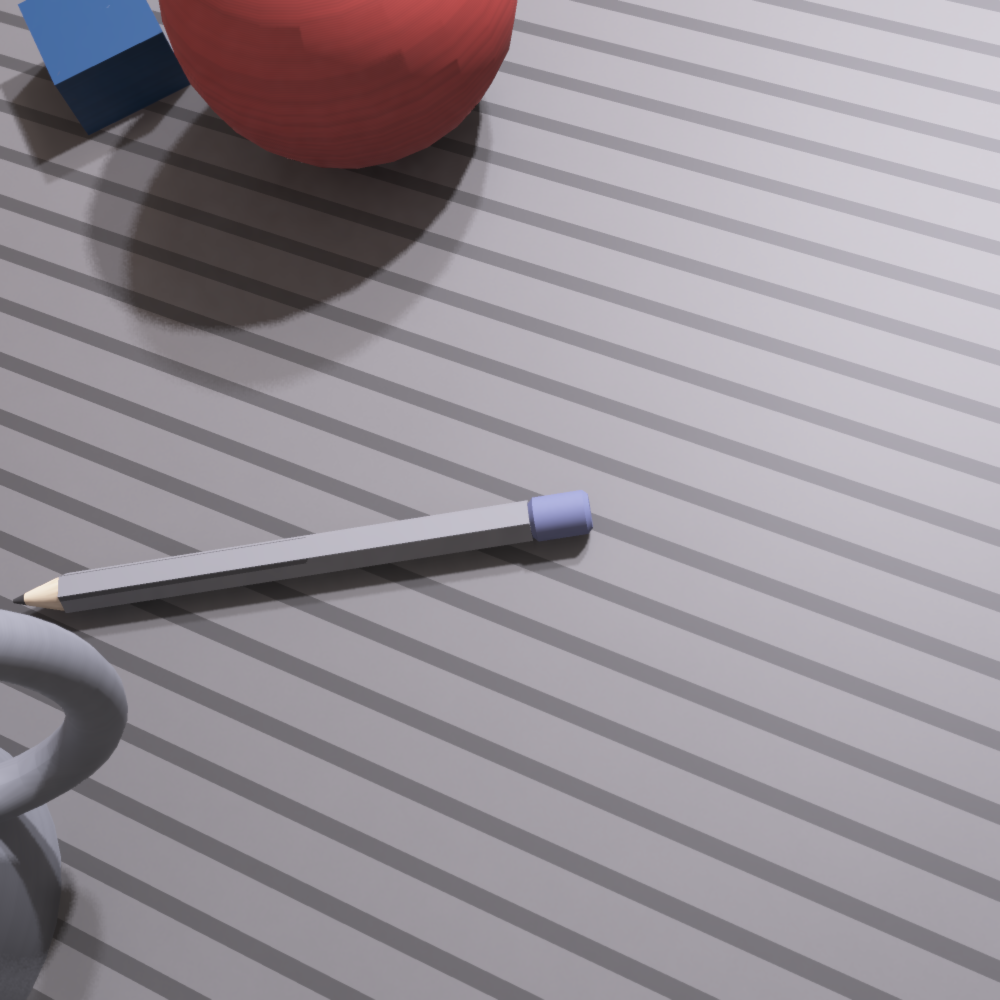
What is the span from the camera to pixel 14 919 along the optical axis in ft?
0.751

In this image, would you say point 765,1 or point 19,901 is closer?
point 19,901

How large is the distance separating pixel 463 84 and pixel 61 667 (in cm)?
14.6

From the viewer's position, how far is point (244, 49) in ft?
0.829

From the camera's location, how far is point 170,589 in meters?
0.261

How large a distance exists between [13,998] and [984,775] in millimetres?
178

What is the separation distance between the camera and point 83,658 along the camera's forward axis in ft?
0.635

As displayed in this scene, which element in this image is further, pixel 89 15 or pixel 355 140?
pixel 89 15

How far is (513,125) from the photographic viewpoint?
30.1cm

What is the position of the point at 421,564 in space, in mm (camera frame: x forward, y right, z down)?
(261, -16, 13)

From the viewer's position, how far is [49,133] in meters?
0.321

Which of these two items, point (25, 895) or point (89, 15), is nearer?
point (25, 895)

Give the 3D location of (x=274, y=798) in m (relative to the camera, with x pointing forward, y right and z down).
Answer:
(0.247, -0.043, 0.057)

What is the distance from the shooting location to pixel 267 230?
300 mm

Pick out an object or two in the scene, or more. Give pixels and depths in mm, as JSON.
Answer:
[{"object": "block", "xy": [104, 56], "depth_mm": 304}]

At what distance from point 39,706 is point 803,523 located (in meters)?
0.156

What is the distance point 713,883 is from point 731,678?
37 mm

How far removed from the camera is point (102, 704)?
0.667 feet
